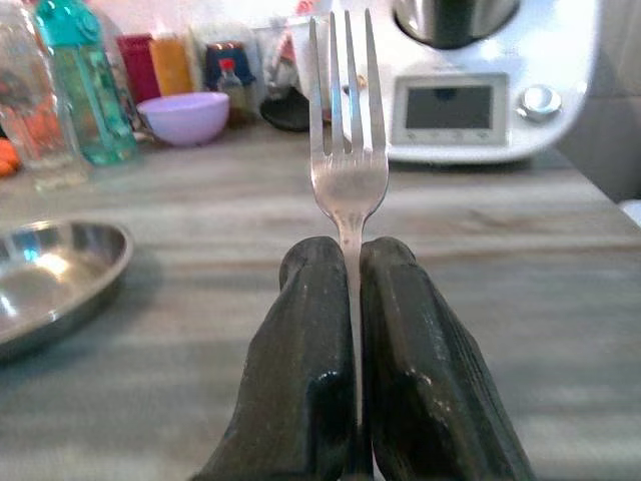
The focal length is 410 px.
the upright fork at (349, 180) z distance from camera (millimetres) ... 123
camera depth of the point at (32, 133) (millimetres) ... 470
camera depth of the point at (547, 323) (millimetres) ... 224
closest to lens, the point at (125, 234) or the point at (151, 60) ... point at (125, 234)
